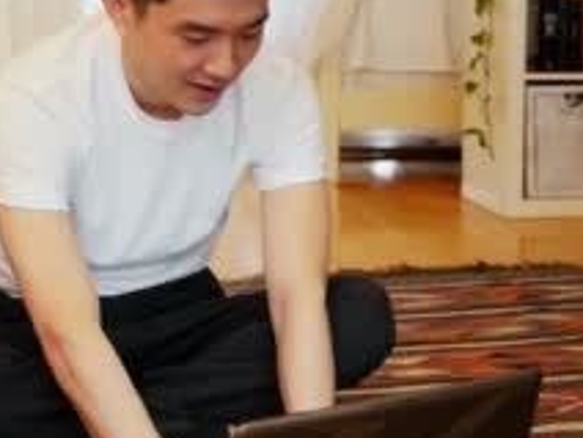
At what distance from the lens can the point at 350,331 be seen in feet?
5.69

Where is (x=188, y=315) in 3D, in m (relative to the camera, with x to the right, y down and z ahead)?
(-0.12, 0.11, 1.70)

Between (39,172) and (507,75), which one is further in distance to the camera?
(507,75)

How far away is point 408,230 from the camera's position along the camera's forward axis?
11.7 feet

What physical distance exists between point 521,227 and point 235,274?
93 cm

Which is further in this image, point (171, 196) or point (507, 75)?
point (507, 75)

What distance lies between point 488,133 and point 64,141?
2663 mm

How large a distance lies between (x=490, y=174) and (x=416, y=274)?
1022mm

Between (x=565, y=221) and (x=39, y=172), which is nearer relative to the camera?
(x=39, y=172)

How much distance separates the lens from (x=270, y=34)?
4237 mm

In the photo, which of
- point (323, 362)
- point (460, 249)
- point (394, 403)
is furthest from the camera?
point (460, 249)

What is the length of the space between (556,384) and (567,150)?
5.76 feet

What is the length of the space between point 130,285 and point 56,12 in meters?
4.30

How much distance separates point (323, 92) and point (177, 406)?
2.61 m

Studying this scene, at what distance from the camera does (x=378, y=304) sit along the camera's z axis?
176 cm

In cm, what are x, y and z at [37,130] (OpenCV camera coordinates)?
(-24, -8, 142)

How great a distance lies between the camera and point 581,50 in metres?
3.83

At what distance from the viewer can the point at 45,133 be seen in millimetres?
1419

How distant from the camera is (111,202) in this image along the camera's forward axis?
155 centimetres

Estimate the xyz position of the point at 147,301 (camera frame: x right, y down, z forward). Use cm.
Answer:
(-16, 9, 167)

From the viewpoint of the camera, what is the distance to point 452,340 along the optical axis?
8.04 ft

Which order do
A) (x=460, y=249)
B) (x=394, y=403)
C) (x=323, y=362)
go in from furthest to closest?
(x=460, y=249), (x=323, y=362), (x=394, y=403)

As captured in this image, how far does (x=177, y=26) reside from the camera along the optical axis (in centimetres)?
126
